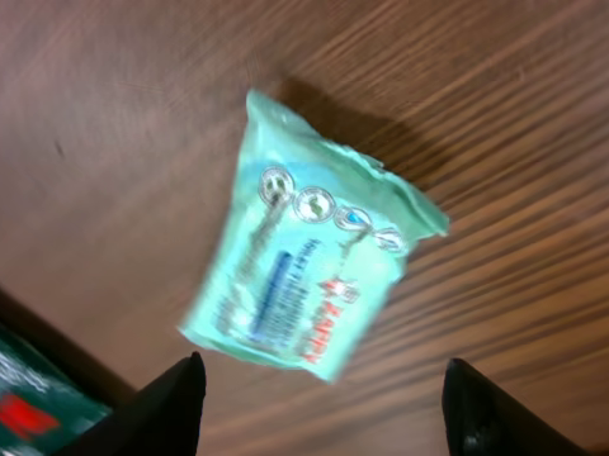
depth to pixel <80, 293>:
9.1 in
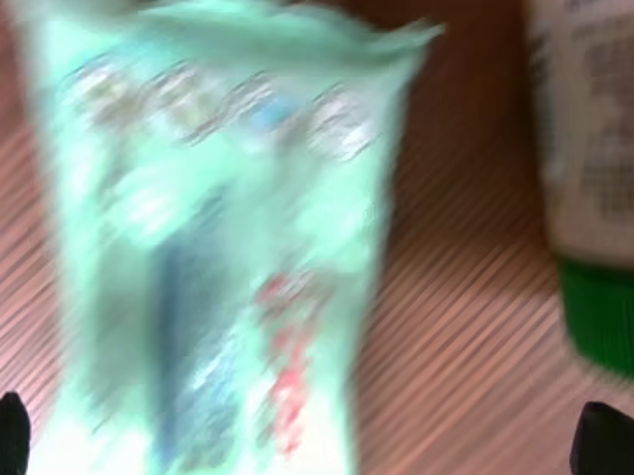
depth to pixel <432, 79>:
5.7 in
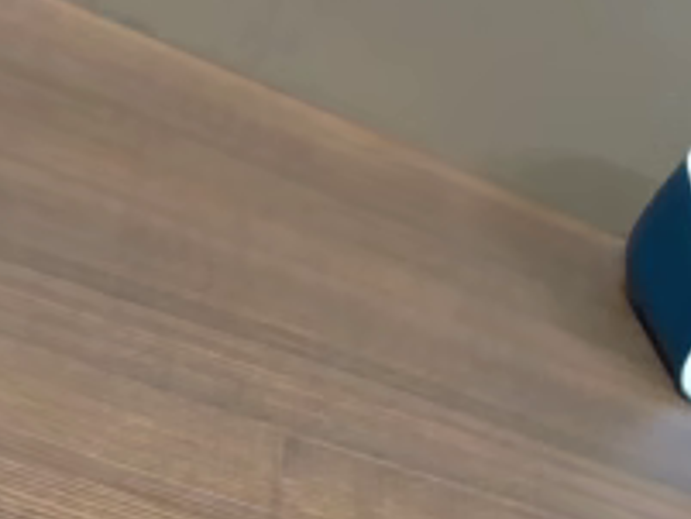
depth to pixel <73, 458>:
13.6 in
